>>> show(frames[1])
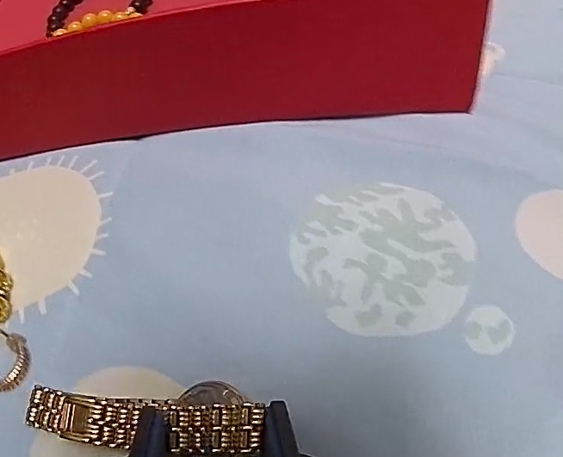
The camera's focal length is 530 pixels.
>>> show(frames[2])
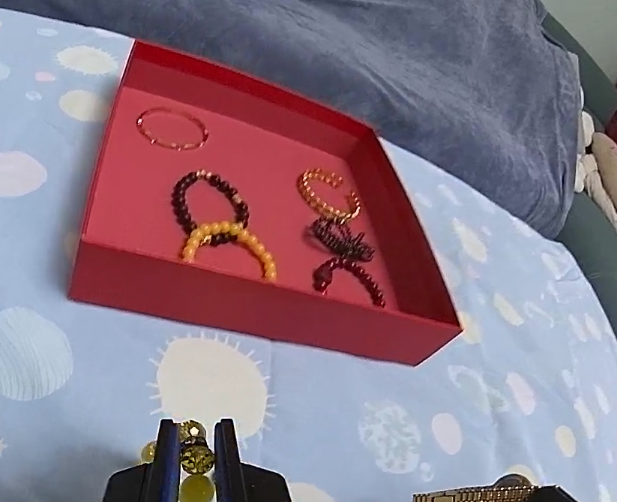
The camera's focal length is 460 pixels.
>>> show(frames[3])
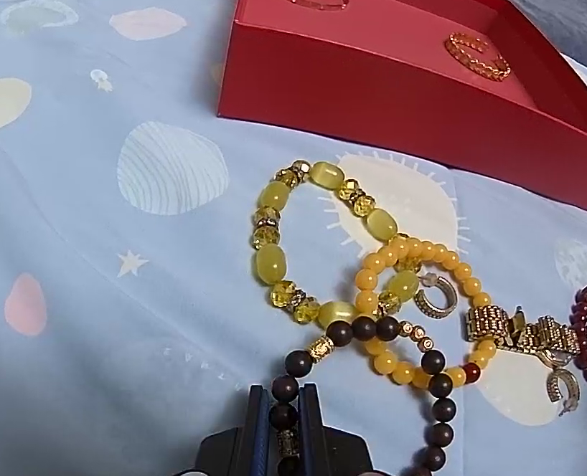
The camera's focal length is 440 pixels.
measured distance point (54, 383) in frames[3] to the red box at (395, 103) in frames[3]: 7 in.
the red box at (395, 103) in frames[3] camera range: 7 in.
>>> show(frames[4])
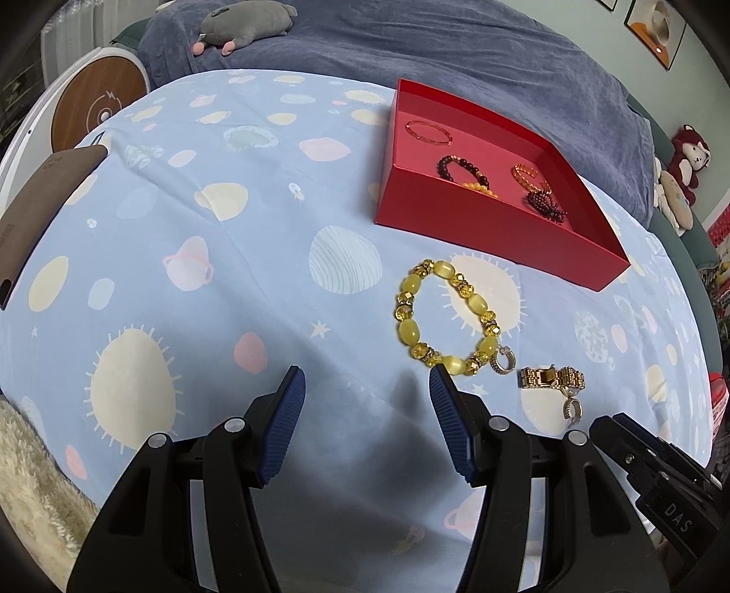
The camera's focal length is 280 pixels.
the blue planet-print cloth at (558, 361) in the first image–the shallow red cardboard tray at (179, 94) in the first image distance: 5 in.
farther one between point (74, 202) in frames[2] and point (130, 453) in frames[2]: Point (74, 202) in frames[2].
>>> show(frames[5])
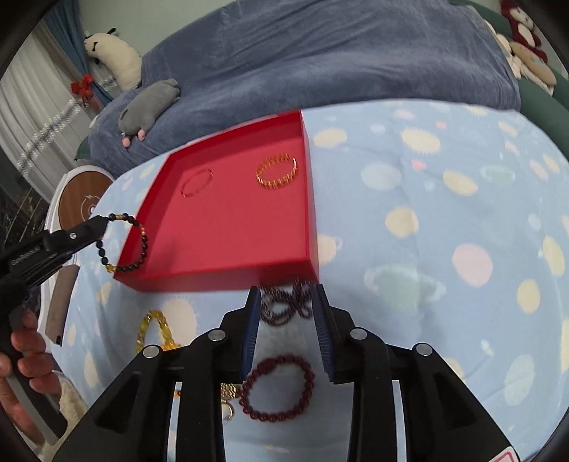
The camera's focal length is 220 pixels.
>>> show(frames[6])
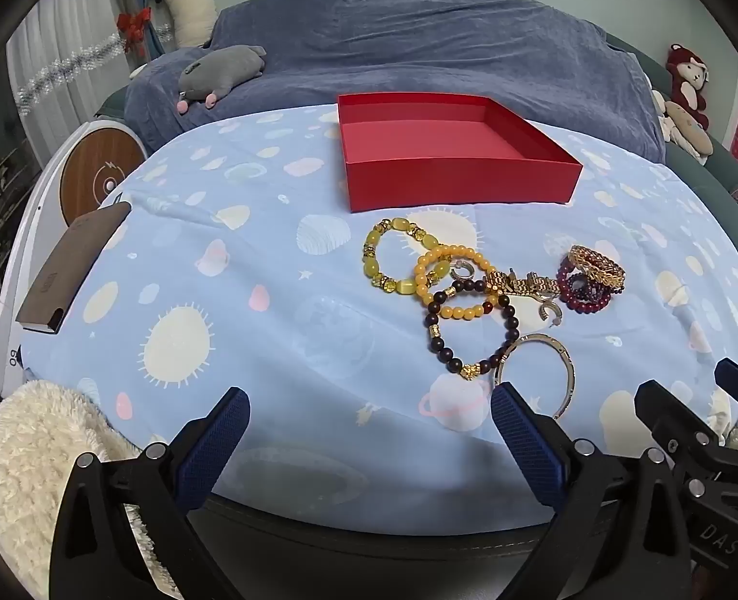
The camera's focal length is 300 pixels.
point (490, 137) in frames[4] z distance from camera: 13 in.
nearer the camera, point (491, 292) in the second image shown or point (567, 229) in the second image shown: Point (491, 292) in the second image shown.
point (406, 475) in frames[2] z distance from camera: 10 in.
